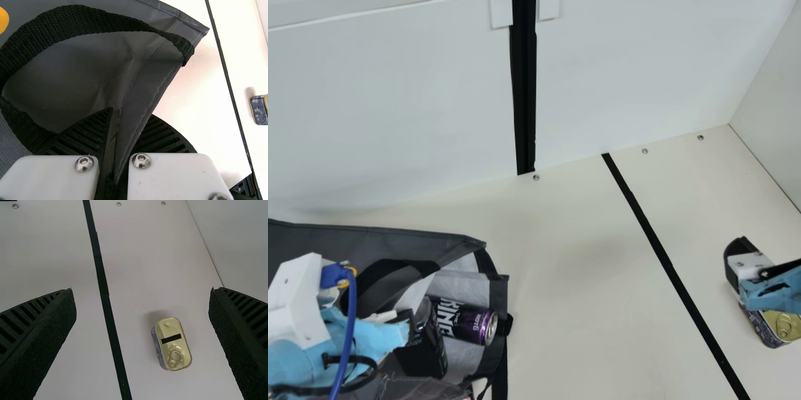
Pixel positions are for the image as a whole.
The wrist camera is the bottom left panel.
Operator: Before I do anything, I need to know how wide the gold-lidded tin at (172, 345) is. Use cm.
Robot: A gripper closing on the gold-lidded tin at (172, 345) needs an opening of about 6.4 cm.
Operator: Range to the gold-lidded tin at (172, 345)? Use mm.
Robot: The z-distance from the camera to the gold-lidded tin at (172, 345) is 383 mm.
